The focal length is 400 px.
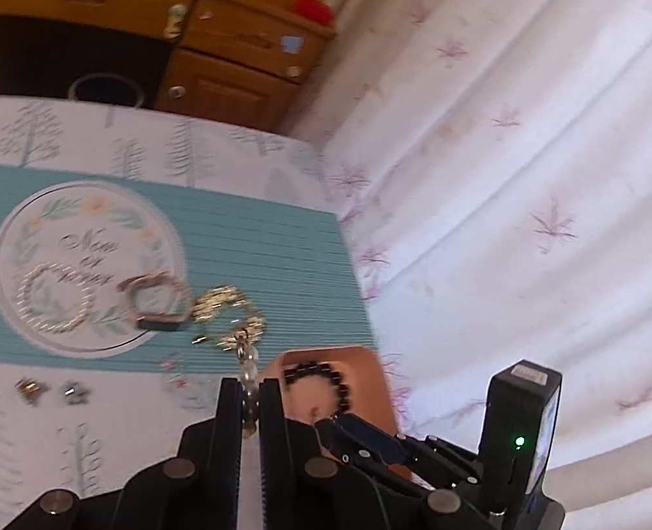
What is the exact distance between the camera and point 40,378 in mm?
264

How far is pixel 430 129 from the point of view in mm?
616

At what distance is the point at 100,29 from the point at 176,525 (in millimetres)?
1022

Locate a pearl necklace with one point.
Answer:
[247, 366]

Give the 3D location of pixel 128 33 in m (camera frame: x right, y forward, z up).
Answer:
(-0.440, 0.749, 0.566)

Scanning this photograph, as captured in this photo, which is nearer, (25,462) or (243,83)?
(25,462)

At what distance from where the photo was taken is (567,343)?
41.1 centimetres

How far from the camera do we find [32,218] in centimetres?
32.8

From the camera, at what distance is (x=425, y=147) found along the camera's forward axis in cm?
62.4

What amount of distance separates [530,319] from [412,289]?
0.192 m

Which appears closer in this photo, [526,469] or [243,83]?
[526,469]

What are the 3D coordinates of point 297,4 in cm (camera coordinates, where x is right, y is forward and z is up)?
(-4.1, 84.1, 65.0)

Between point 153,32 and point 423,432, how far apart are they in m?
0.995

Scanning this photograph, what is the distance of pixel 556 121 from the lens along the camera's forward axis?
428 millimetres

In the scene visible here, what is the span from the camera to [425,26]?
63.5 centimetres

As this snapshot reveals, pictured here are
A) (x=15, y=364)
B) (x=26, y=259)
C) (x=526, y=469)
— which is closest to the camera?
(x=526, y=469)

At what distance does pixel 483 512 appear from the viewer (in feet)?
0.476

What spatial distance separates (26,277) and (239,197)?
281mm
